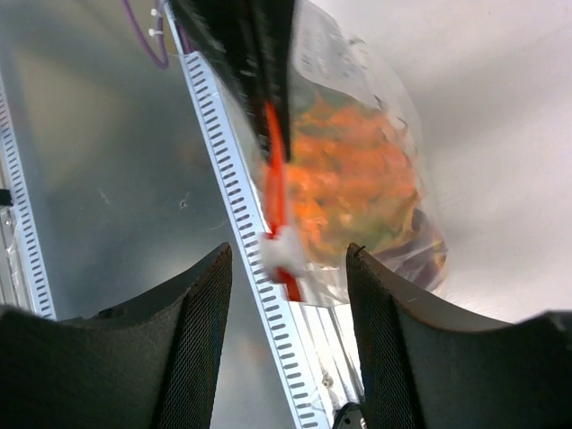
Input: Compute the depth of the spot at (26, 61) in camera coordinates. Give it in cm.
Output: About 57 centimetres
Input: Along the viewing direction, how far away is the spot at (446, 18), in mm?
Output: About 353 millimetres
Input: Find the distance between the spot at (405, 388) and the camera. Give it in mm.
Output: About 75 millimetres
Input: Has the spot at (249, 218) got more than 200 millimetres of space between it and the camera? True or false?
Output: True
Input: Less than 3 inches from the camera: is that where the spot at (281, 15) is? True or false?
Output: False
